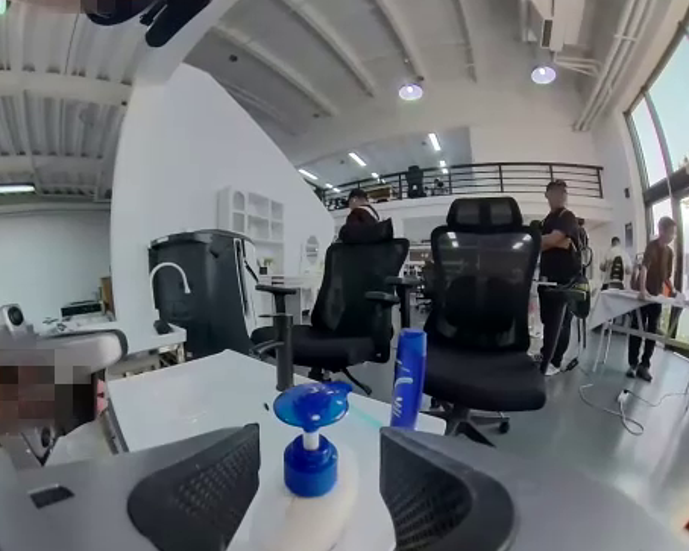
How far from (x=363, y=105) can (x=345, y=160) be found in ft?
6.178

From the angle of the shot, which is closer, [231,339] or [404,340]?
[404,340]

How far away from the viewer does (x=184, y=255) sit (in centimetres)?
123.9

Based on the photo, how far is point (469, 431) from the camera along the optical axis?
0.724m

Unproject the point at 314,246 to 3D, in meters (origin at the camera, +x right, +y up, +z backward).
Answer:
(-0.549, 0.551, -4.333)

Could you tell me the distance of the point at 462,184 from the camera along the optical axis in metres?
5.560

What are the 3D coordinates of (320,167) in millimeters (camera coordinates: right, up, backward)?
(-759, 3822, -7903)

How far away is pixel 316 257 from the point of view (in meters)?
4.384

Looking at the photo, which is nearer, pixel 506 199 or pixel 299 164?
pixel 506 199

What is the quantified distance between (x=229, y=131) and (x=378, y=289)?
302.5cm

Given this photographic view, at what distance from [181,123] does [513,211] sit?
3153 millimetres

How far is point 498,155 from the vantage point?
4861 mm

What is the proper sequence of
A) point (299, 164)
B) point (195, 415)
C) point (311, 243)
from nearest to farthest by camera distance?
1. point (195, 415)
2. point (311, 243)
3. point (299, 164)

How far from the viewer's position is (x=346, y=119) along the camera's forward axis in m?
6.435

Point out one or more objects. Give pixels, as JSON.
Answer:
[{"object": "bottle", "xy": [302, 538]}]

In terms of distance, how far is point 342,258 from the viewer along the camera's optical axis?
1.420m

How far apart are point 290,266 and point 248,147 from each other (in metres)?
1.892

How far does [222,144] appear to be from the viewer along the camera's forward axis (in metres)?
2.601
